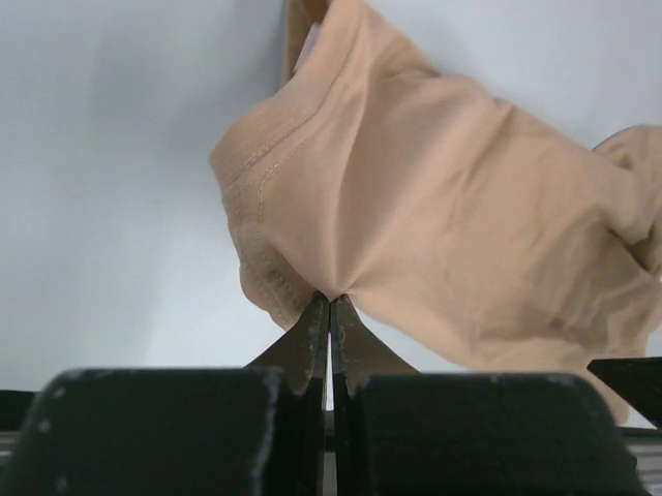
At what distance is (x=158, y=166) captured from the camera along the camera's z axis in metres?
0.241

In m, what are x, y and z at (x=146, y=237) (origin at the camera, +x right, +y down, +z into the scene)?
(-0.116, -0.009, 0.247)

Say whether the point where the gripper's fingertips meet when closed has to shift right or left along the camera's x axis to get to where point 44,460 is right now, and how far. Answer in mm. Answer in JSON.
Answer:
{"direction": "left", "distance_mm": 20}

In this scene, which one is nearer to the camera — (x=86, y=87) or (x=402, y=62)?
(x=86, y=87)

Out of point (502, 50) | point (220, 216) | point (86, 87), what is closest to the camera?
point (86, 87)

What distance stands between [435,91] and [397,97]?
0.031m

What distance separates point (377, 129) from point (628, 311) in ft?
1.235

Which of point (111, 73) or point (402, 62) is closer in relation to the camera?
point (111, 73)

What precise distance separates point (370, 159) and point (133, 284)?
17.7 cm

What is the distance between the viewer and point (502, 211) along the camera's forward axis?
359 mm

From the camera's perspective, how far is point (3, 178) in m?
0.211

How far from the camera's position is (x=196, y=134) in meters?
0.245

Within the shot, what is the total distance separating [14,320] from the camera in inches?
8.99

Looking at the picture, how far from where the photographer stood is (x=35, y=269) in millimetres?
226

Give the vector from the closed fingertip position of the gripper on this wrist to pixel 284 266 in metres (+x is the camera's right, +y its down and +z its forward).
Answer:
(-0.017, -0.012, 0.002)

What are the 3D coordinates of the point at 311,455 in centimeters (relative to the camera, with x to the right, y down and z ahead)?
(-0.3, 3.1, 6.2)

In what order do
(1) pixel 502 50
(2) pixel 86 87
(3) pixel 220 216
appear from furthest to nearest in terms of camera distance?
(1) pixel 502 50, (3) pixel 220 216, (2) pixel 86 87

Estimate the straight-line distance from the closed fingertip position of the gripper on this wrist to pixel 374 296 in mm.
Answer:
186

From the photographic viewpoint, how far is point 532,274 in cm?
39.5

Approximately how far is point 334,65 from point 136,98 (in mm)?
120

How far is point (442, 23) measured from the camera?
0.982 ft

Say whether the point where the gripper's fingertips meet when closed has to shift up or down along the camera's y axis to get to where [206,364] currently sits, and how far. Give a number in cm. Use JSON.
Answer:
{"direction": "down", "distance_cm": 6.2}

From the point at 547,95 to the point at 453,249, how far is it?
16.5 centimetres

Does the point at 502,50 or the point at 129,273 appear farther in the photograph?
the point at 502,50

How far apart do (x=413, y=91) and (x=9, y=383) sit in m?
0.319

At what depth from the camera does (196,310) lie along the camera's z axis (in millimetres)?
270

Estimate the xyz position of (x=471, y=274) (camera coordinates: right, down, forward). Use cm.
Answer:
(12.5, 2.1, 37.0)
